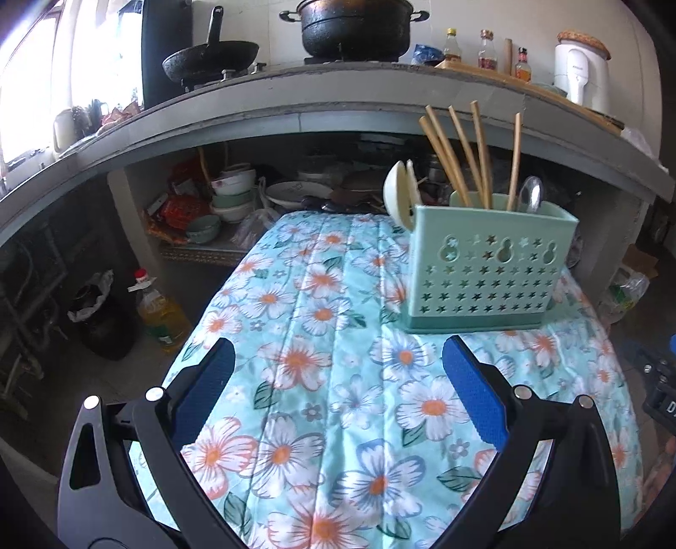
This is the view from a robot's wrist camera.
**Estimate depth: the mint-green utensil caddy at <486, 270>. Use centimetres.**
23.0

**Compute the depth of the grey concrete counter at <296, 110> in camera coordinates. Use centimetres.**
35.3

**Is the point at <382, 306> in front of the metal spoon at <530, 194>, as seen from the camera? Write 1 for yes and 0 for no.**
0

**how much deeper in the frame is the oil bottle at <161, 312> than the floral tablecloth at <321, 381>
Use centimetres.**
46.0

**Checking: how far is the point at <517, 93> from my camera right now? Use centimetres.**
26.1

